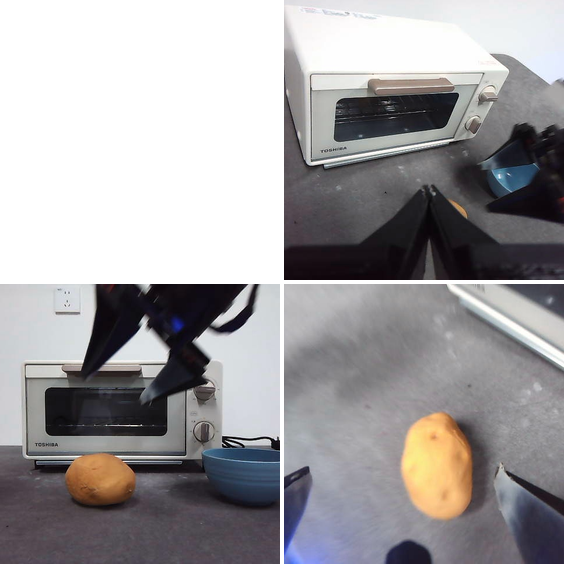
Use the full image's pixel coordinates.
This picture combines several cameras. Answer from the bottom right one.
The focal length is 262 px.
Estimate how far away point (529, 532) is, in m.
0.094
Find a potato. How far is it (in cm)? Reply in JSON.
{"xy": [437, 465], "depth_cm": 21.2}
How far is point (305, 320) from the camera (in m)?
0.419
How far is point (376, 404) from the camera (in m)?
0.319
